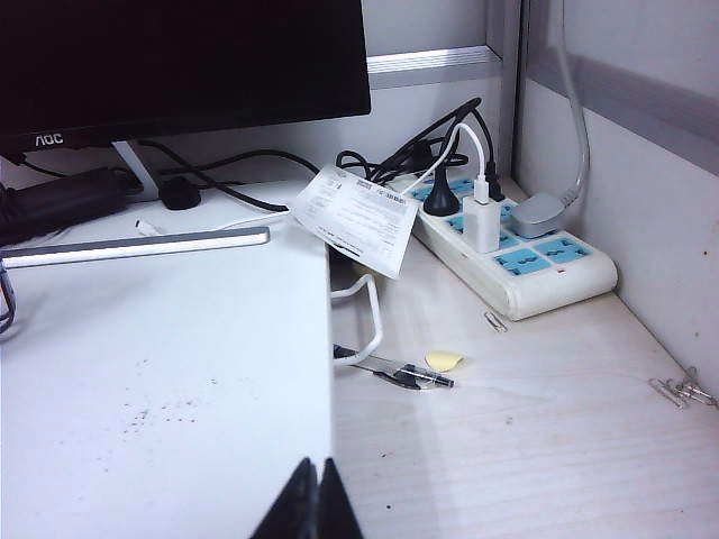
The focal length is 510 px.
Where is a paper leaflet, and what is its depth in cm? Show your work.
Location: (356, 220)
Edge pixels: (298, 194), (407, 241)
Size in pixels = √((407 - 298)² + (241 - 194)²) = 119 px
Physical size ≈ 10.5 cm
Depth = focal length · physical size / size in pixels = 510 · 10.5 / 119 = 45.0 cm
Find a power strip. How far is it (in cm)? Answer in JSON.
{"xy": [517, 254], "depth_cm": 42.6}
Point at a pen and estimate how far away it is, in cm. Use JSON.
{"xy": [404, 375], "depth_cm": 35.3}
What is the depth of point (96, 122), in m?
0.427
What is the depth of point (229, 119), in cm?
43.3
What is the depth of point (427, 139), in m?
0.634
